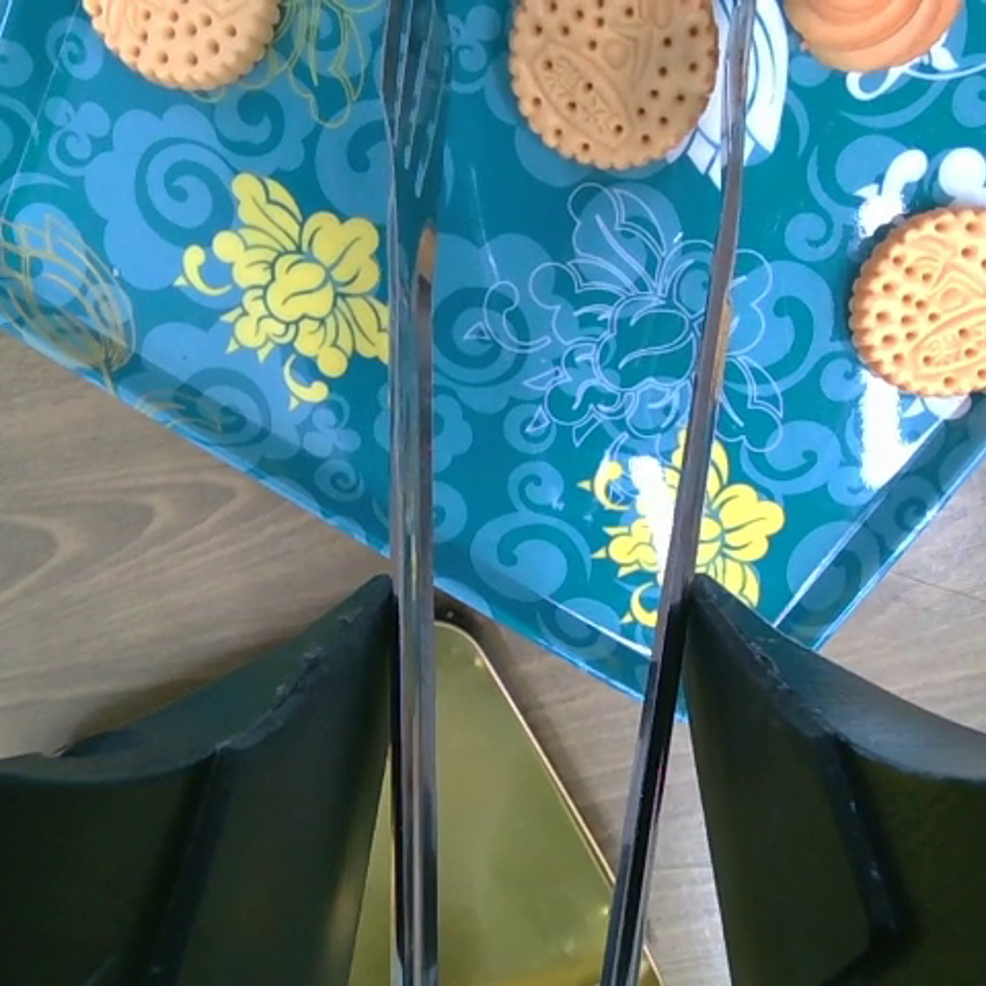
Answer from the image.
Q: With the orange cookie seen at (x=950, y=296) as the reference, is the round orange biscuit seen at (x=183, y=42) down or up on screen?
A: up
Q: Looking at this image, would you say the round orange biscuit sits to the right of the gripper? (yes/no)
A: no
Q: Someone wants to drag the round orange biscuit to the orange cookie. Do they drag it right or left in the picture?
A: right
